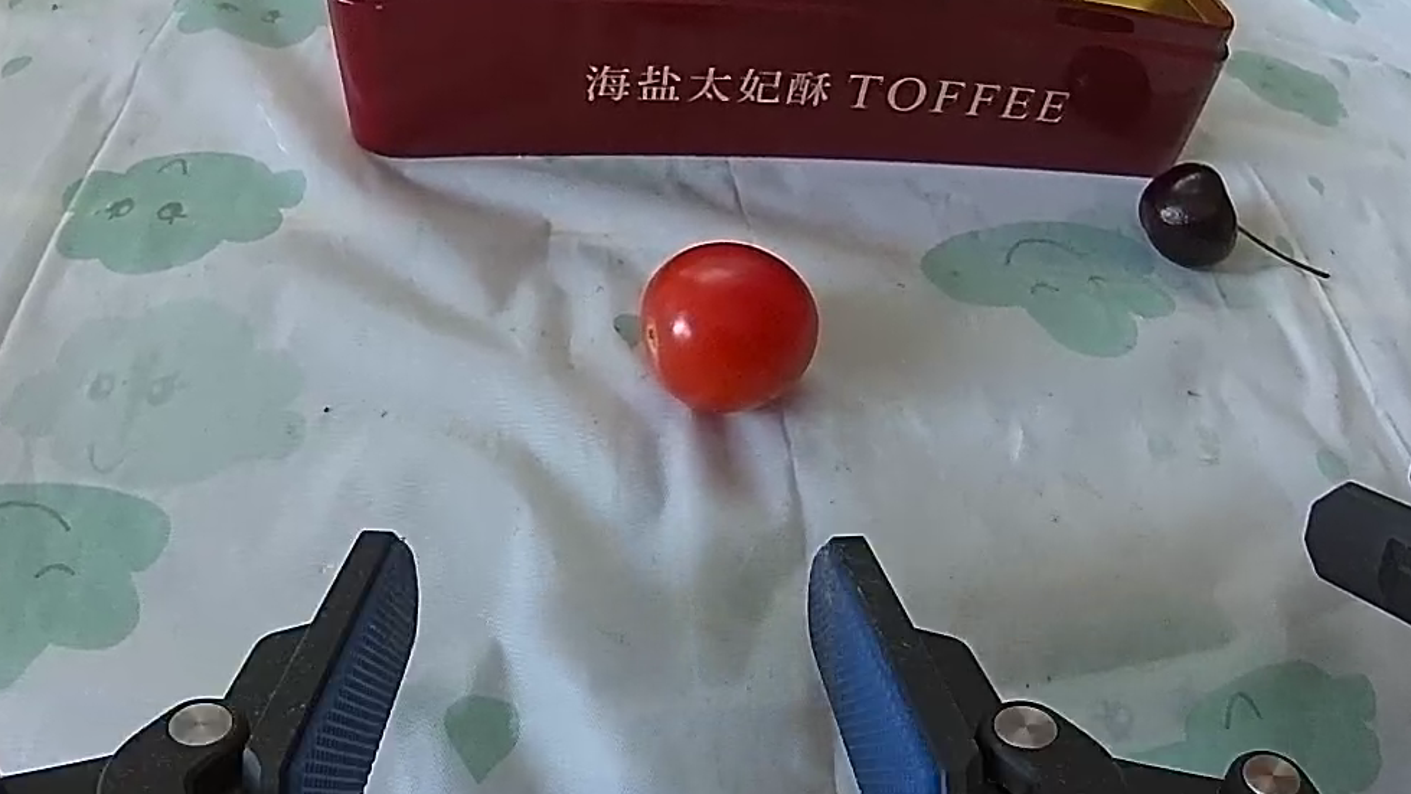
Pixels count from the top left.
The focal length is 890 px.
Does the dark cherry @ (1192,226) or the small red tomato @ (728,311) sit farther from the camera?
the dark cherry

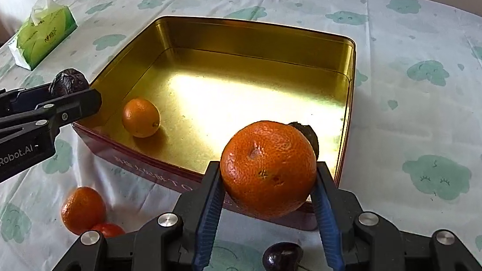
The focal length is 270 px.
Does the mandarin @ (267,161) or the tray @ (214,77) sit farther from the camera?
the tray

